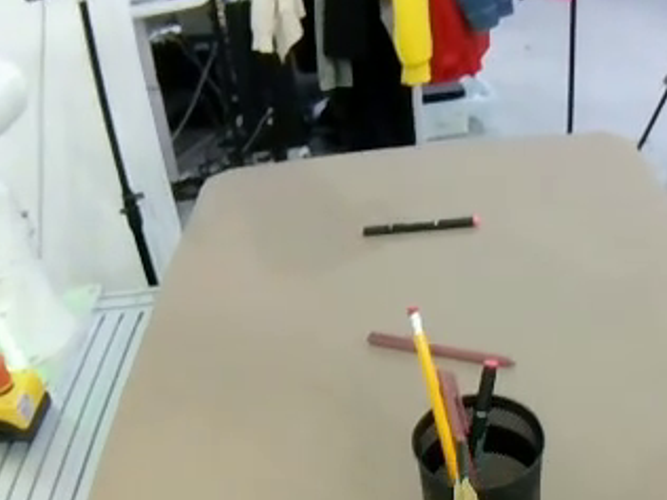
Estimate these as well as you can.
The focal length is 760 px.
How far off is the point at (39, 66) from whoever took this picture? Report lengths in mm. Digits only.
1768
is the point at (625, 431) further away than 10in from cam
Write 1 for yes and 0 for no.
1
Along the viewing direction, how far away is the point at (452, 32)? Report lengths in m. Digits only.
1.974
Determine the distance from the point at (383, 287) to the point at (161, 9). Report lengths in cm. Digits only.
247.0
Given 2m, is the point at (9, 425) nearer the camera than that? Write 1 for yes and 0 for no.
1
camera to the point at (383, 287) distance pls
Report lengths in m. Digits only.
0.797
